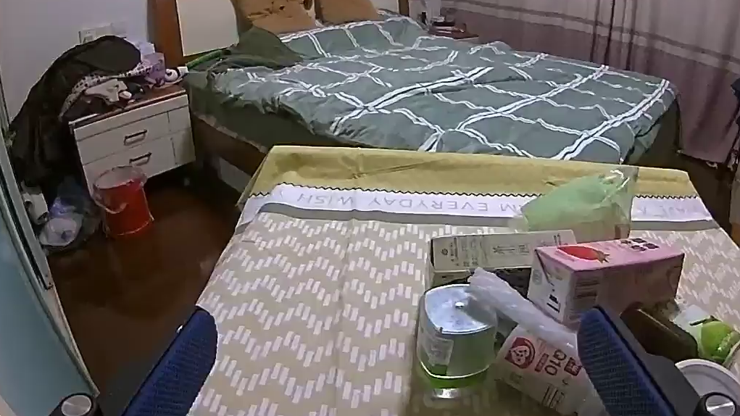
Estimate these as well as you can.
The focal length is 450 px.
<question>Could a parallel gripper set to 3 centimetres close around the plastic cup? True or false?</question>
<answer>False</answer>
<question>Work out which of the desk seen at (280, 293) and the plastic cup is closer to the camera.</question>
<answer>The plastic cup</answer>
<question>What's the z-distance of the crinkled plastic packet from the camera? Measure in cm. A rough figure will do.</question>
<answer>~27 centimetres</answer>
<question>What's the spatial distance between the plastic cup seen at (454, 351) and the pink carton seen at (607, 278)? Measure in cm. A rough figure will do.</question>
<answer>~11 centimetres</answer>
